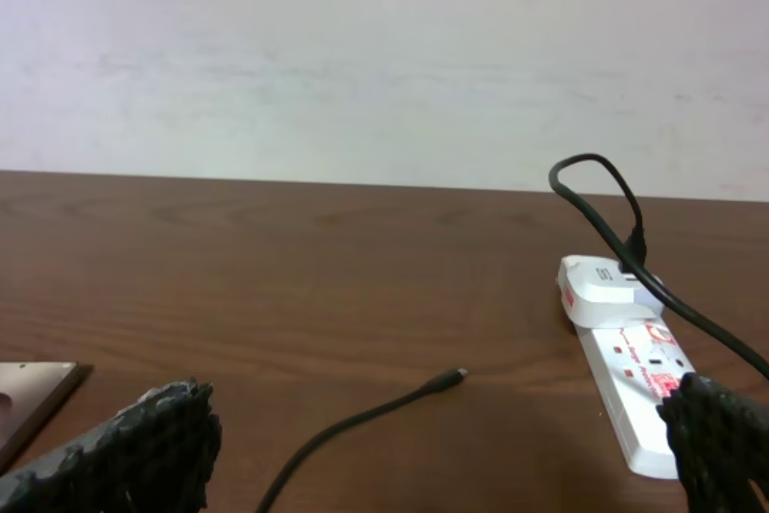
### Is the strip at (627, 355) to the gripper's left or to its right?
Right

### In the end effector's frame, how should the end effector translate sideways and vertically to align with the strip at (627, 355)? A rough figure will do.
Right: 13 cm and down: 12 cm

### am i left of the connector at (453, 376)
Yes

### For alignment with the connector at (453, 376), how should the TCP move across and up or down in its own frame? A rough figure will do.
Right: 1 cm and down: 14 cm

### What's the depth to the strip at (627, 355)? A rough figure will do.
31 cm

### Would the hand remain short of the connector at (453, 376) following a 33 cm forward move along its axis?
No

